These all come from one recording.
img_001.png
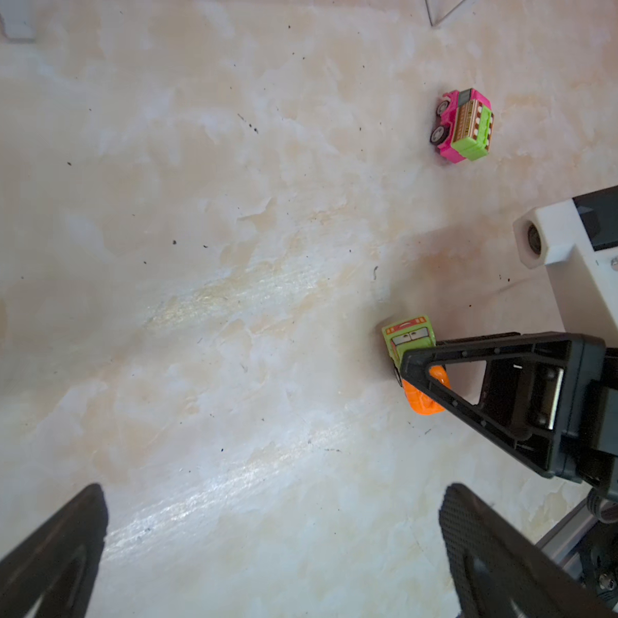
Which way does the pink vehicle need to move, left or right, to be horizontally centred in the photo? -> left
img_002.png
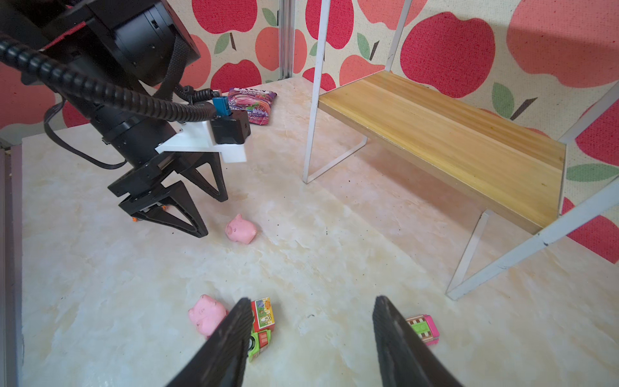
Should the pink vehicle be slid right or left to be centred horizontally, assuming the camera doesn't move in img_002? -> left
